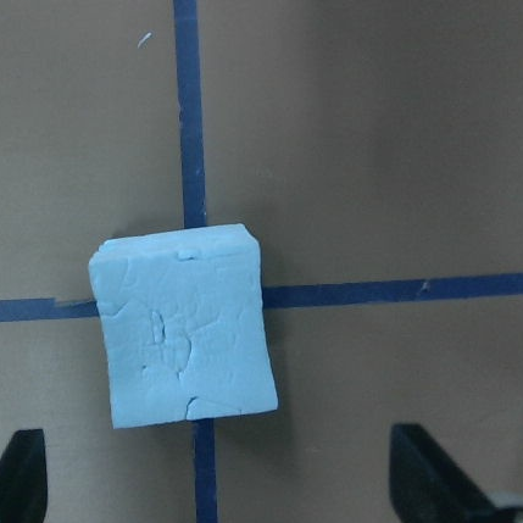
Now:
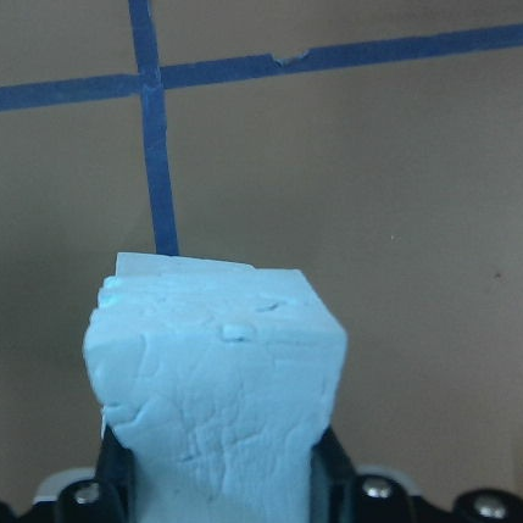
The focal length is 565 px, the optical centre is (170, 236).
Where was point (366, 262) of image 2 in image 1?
out of view
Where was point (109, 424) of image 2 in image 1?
moved
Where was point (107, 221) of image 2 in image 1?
out of view
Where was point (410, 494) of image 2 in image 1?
on the gripper
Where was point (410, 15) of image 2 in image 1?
out of view
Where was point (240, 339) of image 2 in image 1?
moved
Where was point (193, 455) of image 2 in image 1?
moved
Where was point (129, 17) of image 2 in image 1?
out of view
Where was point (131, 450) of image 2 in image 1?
moved
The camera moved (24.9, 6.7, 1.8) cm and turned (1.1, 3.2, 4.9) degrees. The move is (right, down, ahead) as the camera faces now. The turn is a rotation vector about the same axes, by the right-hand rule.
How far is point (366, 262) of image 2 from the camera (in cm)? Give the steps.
Match in image 1: out of view, so can't triangulate
Estimated depth: about 26.2 cm
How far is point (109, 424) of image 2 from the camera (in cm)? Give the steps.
Match in image 1: it moved, so can't triangulate
Estimated depth: about 13.8 cm
